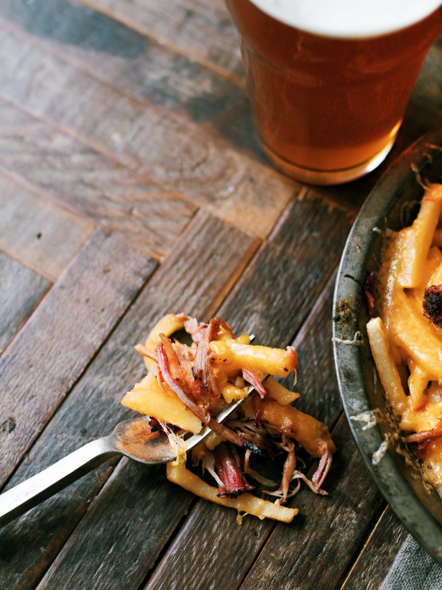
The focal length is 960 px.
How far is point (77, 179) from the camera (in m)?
0.49
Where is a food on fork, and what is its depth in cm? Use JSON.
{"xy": [244, 429], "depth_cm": 41.6}
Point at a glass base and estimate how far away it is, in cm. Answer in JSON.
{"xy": [329, 173], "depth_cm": 46.5}
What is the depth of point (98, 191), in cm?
48.6
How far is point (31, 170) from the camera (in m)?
0.49
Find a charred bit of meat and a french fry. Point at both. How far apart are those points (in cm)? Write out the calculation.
Charred bit of meat: at (186, 394), depth ≈ 40.5 cm
French fry: at (234, 503), depth ≈ 41.4 cm
Offset in the image plane ≈ 5.2 cm
Depth offset = 41.4 - 40.5 = 0.9 cm
Straight-line distance = √(offset in the image plane² + depth offset²) = √(5.2² + 0.9²) = 5.3 cm
